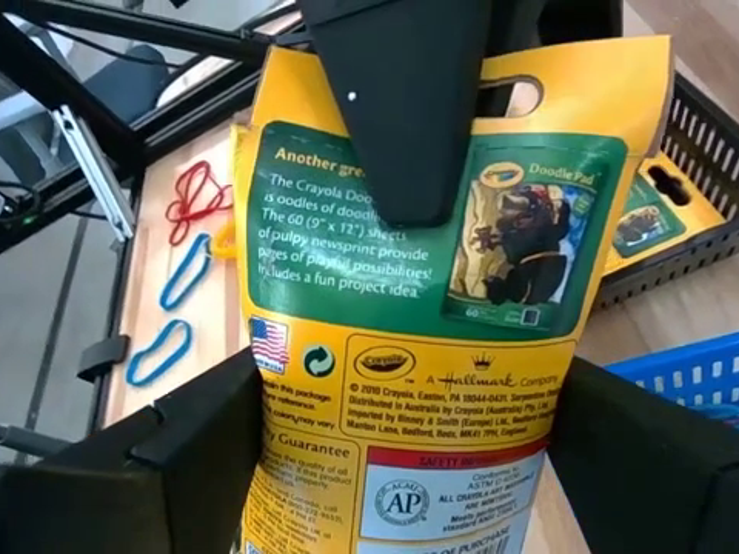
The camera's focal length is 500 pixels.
Prompt: Tell me the distance from the viewpoint to point (442, 217). Use millimetres.
Response: 75 mm

Prompt: What's the depth of point (23, 297) in this frame? Use millimetres.
Response: 2242 mm

Prompt: depth from camera for point (704, 377)
Use millimetres.
Response: 204 mm

Prompt: Need depth of point (456, 327) from the camera. Use millimetres.
Response: 78 mm

